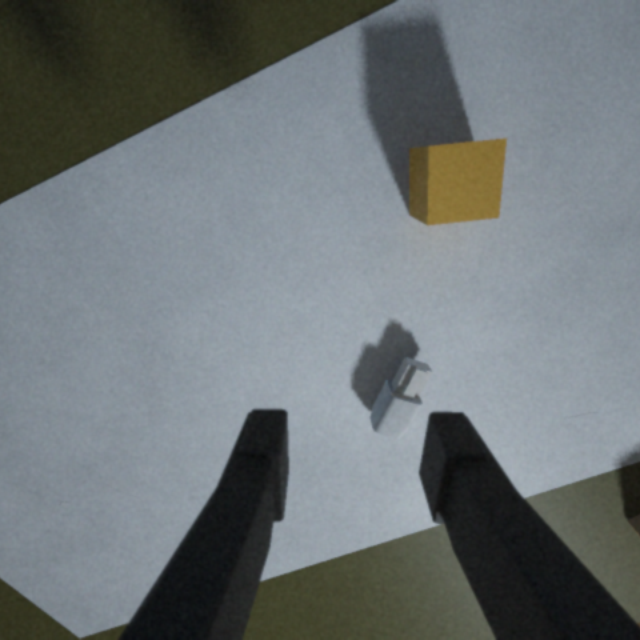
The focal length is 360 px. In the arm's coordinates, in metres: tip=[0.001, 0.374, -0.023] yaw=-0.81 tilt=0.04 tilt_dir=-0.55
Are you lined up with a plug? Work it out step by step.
Plug: at (400, 399)
Where the gripper would land: (337, 330)
Offset right in the picture ≈ 0.028 m
Offset up in the picture ≈ -0.026 m
Picture right, in the arm's axes = (cos(yaw), sin(yaw)) = (cos(-0.81), sin(-0.81)) = (0.689, -0.724)
Picture up, in the arm's axes = (-sin(yaw), cos(yaw)) = (0.724, 0.689)
Move = offset right × picture right + offset up × picture up = 0.028 × (0.689, -0.724) + (-0.026) × (0.724, 0.689) = (0.000, -0.038) m
Goal = tip + move = (0.001, 0.374) + (0.000, -0.038) = (0.001, 0.336) m
Distance to move = √(0.000² + (-0.038)²) = 0.038 m
Lined up (within 0.02 m)? 0.038 ≥ 0.02, so no
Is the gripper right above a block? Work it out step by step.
Block: at (456, 182)
Where the gripper would land: (337, 330)
Offset right in the picture ≈ 0.034 m
Offset up in the picture ≈ 0.063 m
Picture right, in the arm's axes = (cos(yaw), sin(yaw)) = (cos(-0.81), sin(-0.81)) = (0.689, -0.724)
Picture up, in the arm's axes = (-sin(yaw), cos(yaw)) = (0.724, 0.689)
Move = offset right × picture right + offset up × picture up = 0.034 × (0.689, -0.724) + 0.063 × (0.724, 0.689) = (0.069, 0.019) m
Goal = tip + move = (0.001, 0.374) + (0.069, 0.019) = (0.070, 0.393) m
Distance to move = √(0.069² + 0.019²) = 0.072 m
Lined up (within 0.02 m)? 0.072 ≥ 0.02, so no
